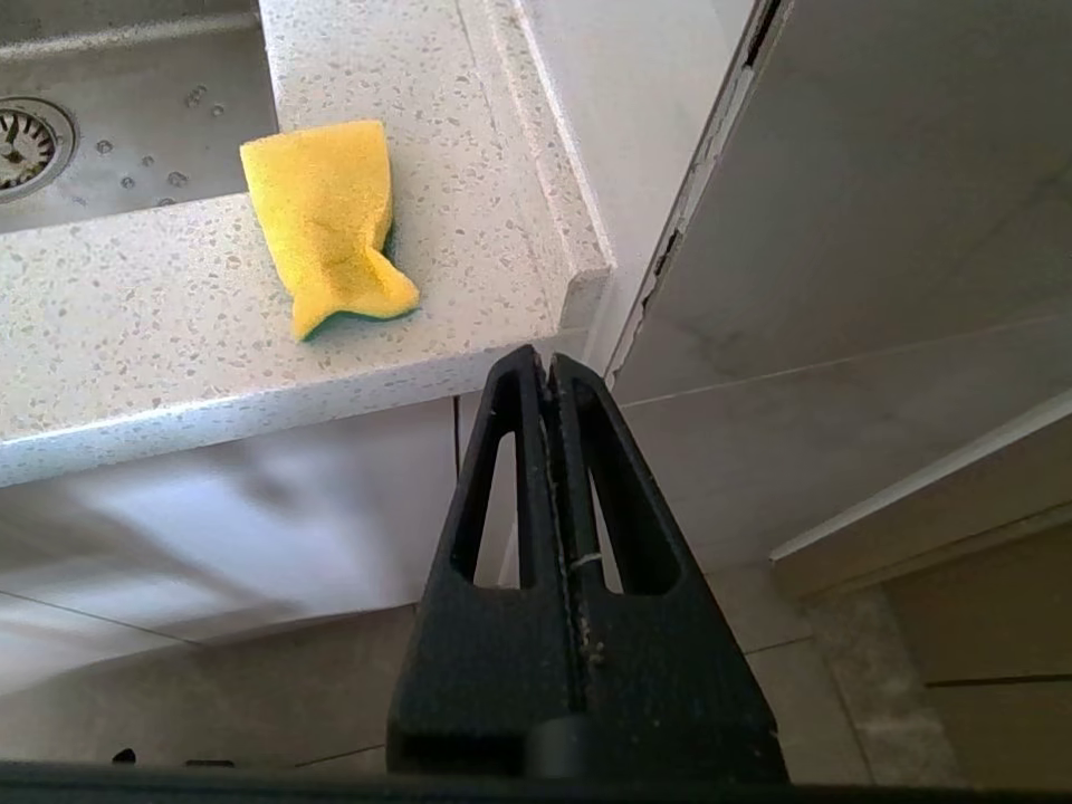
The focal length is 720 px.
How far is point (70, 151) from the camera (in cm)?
61.0
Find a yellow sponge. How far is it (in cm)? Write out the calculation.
Position in the image: (317, 169)
Endpoints: (267, 242), (390, 212)
Size in the image = sqrt((390 - 267)^2 + (242 - 212)^2) = 127 px
Physical size ≈ 4.8 cm
Depth = focal length * physical size / size in the image = 720 * 4.8 / 127 = 27.2 cm
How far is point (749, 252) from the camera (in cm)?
23.8
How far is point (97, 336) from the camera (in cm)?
27.0
